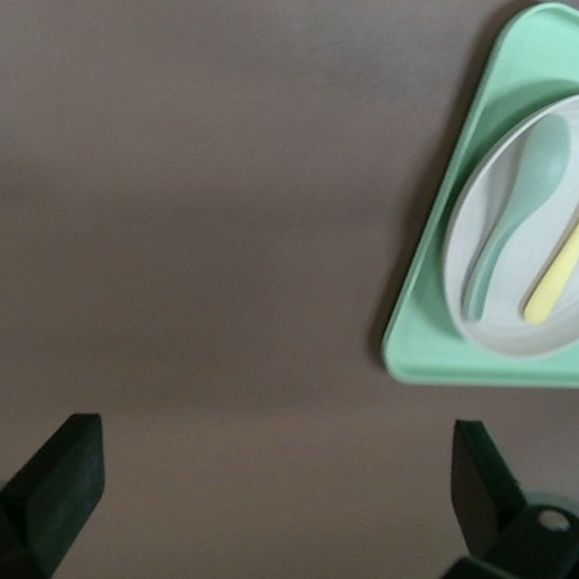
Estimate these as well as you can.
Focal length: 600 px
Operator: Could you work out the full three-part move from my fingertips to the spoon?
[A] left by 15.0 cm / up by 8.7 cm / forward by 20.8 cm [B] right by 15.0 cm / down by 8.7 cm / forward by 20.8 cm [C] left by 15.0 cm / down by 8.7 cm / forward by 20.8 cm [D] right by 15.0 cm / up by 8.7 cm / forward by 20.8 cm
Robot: D
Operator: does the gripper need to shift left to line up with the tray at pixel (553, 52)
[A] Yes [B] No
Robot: B
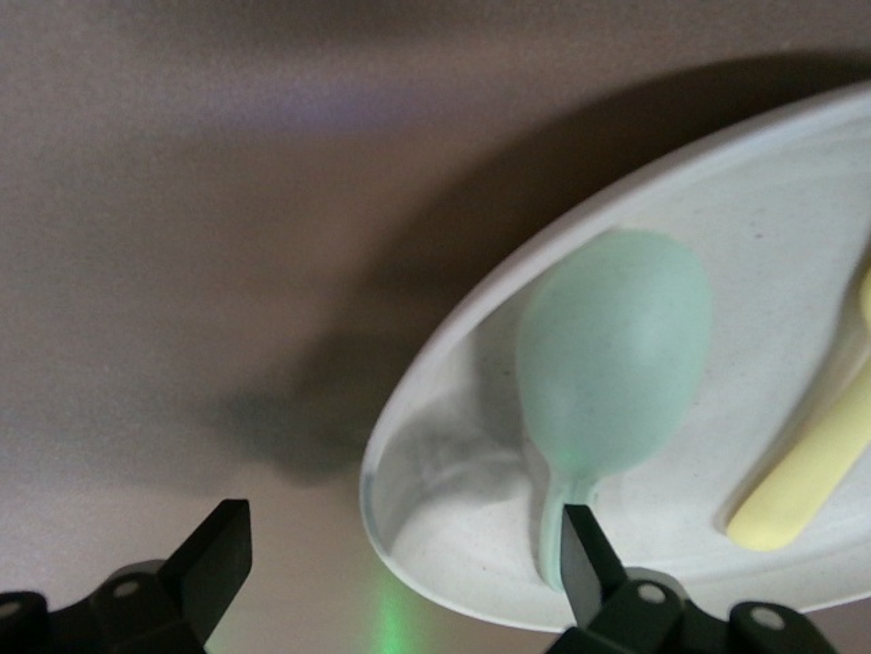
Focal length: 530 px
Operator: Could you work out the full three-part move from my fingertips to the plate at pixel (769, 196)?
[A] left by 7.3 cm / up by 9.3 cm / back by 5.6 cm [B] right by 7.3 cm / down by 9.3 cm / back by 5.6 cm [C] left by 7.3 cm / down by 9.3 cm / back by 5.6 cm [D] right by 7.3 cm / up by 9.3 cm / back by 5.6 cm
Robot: D
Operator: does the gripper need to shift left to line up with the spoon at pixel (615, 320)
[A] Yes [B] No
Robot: B
